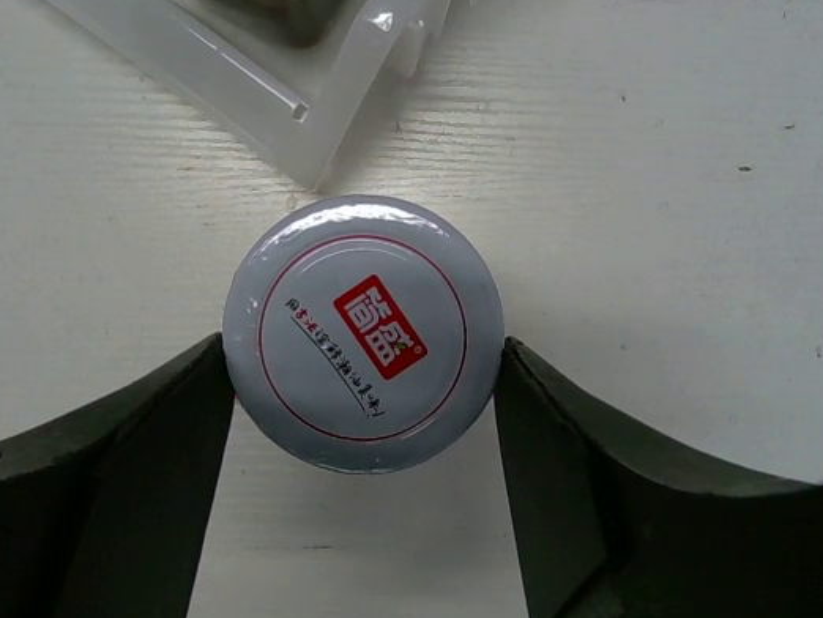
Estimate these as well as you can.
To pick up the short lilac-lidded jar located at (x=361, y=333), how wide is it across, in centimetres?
6.0 centimetres.

